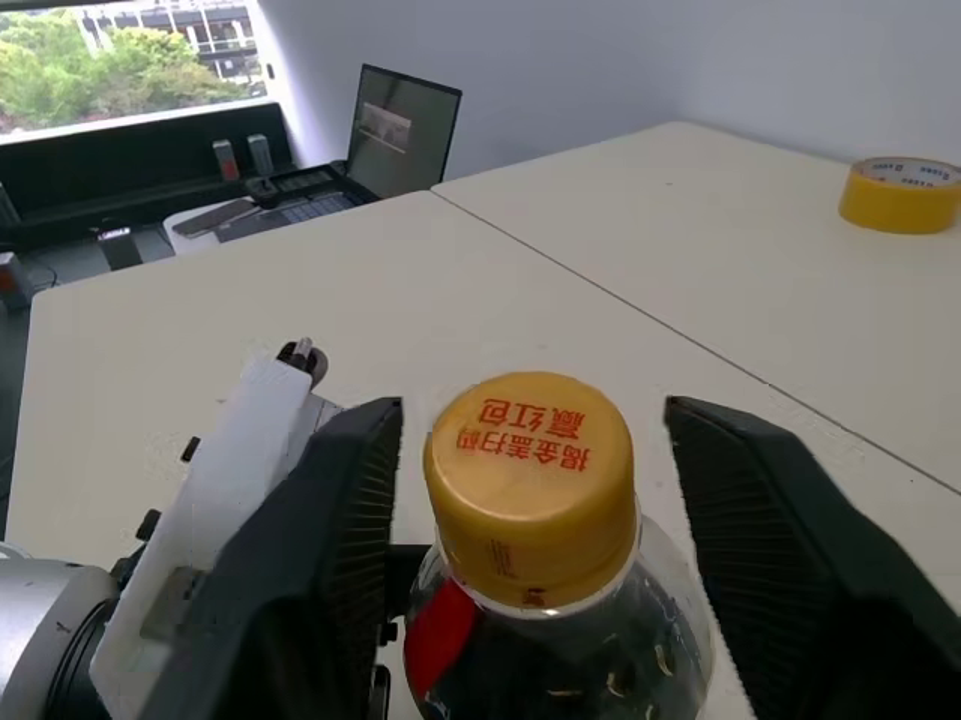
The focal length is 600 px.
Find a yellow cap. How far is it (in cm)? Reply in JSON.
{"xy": [529, 456], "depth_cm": 8.0}
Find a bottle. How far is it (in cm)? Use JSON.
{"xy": [559, 606], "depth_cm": 8.2}
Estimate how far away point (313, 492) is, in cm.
6.9
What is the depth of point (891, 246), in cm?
47.2
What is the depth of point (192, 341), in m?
0.427
